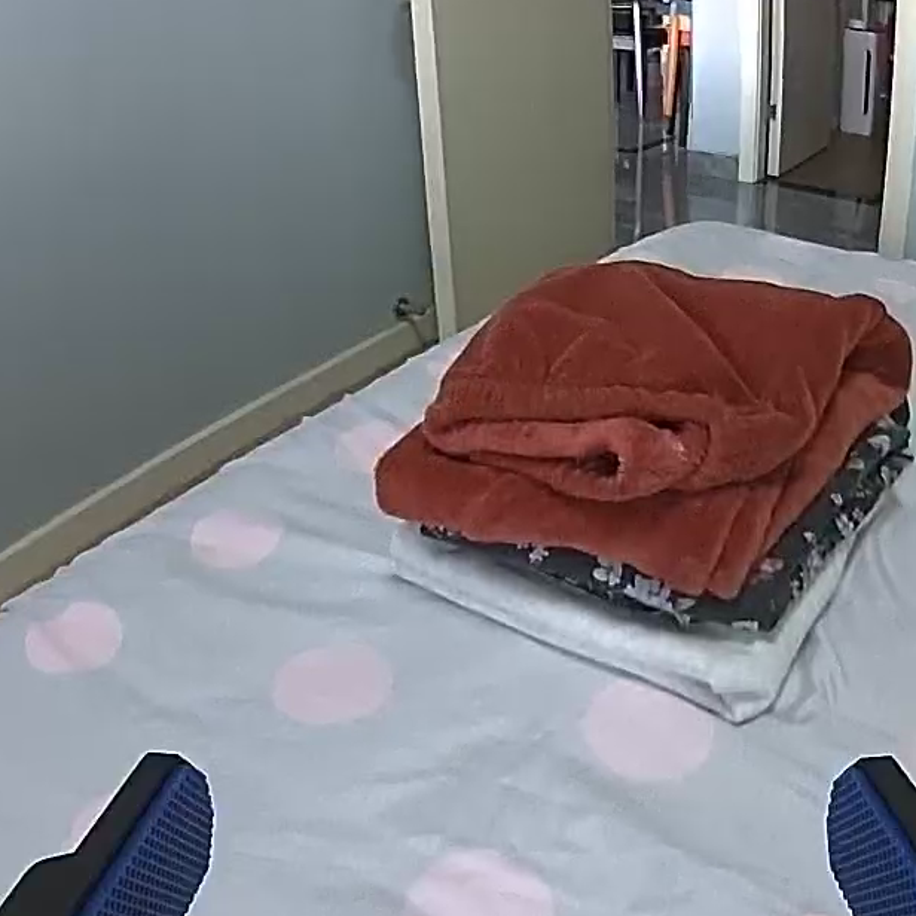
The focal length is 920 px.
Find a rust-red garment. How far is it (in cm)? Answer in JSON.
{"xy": [653, 417], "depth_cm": 47.5}
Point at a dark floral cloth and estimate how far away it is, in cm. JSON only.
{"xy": [876, 457], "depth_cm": 57.6}
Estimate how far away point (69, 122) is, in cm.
117.0
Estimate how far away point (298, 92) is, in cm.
147.3
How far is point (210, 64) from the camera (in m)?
1.32
